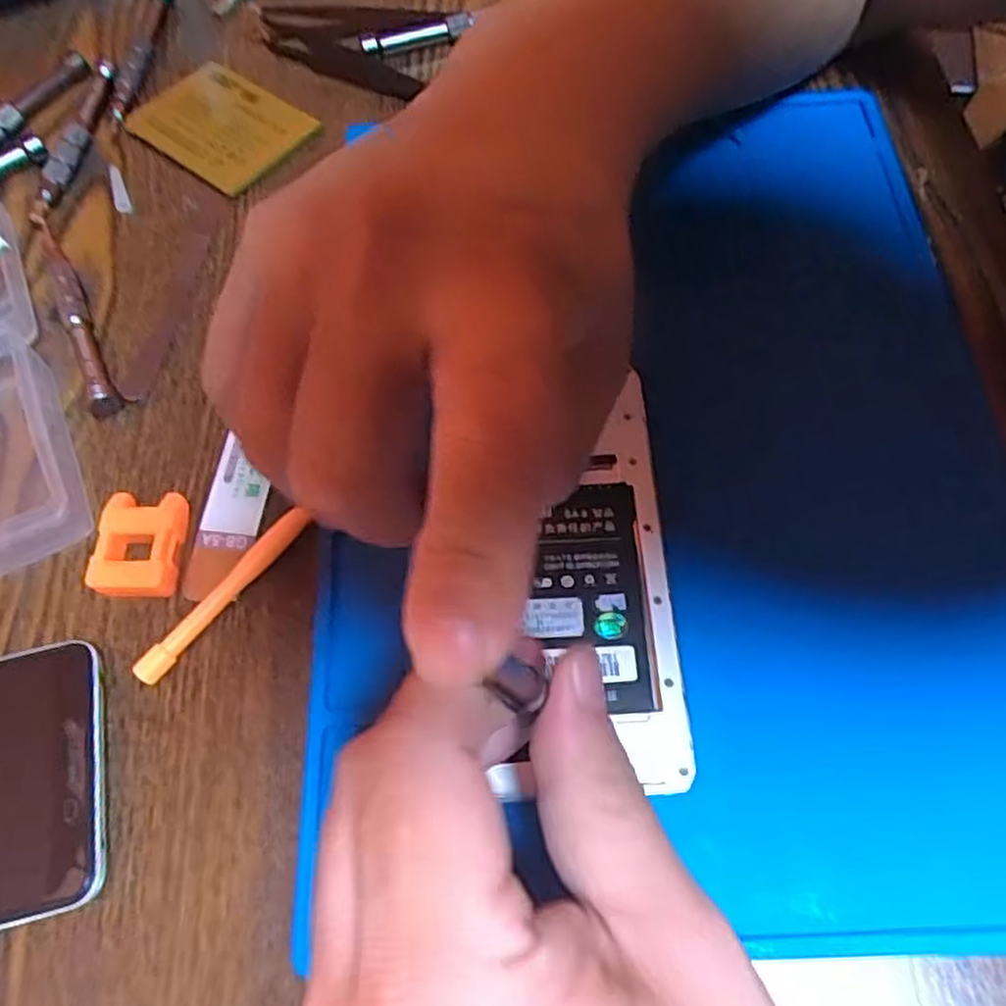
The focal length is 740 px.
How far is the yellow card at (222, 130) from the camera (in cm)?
33.6
